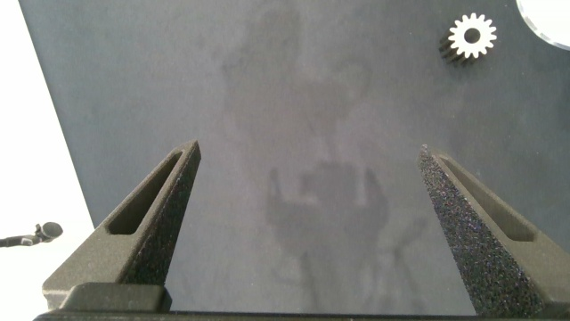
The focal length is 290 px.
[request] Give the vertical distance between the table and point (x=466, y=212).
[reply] approximately 22.2 centimetres
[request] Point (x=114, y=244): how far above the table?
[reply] approximately 25.3 centimetres
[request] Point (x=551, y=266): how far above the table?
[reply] approximately 24.2 centimetres
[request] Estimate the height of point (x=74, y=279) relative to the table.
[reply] approximately 26.2 centimetres
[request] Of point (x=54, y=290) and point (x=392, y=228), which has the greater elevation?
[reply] point (x=54, y=290)
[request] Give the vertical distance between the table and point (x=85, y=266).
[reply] approximately 25.9 centimetres
